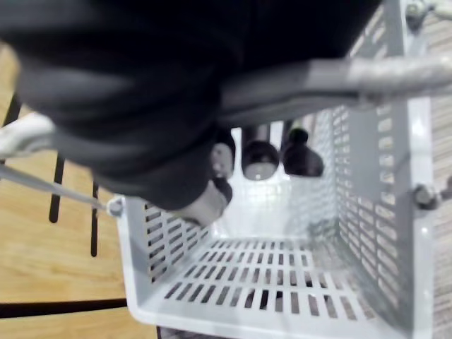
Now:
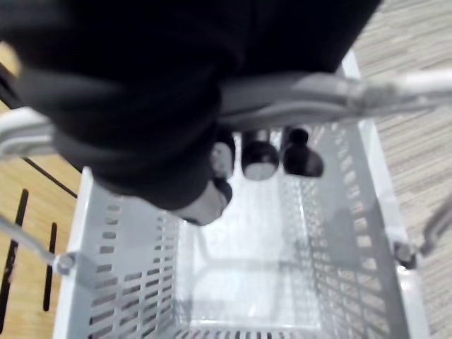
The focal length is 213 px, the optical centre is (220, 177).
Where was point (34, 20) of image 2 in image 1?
on the gripper
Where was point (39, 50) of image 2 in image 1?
on the gripper
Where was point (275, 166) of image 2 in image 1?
on the gripper
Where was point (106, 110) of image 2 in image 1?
on the gripper
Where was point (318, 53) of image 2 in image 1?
on the gripper
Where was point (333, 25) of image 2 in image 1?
on the gripper
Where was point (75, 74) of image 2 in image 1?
on the gripper
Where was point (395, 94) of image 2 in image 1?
moved
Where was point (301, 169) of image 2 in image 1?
on the gripper
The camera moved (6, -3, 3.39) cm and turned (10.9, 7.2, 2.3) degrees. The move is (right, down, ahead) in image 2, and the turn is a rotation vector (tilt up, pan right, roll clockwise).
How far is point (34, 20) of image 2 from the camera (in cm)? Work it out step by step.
In image 1: it moves with the camera, so can't triangulate
Depth ≈ 3.6 cm
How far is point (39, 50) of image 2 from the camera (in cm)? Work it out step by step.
In image 1: it moves with the camera, so can't triangulate
Depth ≈ 4.0 cm
